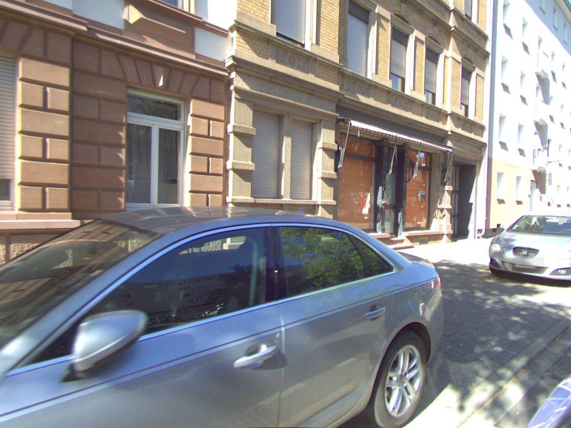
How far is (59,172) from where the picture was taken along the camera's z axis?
18.6ft

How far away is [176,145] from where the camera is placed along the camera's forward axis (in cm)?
798

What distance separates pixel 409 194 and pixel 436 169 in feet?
5.93

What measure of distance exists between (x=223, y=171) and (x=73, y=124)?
115 inches

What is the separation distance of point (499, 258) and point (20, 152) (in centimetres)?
893

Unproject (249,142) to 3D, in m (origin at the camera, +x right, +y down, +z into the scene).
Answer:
(-0.80, -1.57, 8.01)

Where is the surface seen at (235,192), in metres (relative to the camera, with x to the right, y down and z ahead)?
(-1.11, -0.47, 7.83)

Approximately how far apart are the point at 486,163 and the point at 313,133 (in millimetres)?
10860

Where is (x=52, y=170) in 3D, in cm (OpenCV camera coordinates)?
(-370, -67, 562)

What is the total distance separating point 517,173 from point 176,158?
742 inches

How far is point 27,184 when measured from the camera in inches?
213

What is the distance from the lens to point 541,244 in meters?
7.02

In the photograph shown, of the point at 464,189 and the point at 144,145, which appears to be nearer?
the point at 144,145

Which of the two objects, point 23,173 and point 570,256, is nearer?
point 23,173

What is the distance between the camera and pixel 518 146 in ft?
62.7

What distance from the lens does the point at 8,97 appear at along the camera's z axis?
5.39m

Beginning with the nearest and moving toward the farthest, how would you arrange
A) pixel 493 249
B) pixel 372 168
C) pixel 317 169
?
pixel 493 249, pixel 317 169, pixel 372 168

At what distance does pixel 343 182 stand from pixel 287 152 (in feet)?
9.65

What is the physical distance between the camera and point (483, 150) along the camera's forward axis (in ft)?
54.0

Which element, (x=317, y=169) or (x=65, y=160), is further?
(x=317, y=169)

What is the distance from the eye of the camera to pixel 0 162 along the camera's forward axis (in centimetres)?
535

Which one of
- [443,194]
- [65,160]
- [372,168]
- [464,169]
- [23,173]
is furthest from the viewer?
[464,169]

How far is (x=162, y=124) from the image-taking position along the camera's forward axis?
7109mm
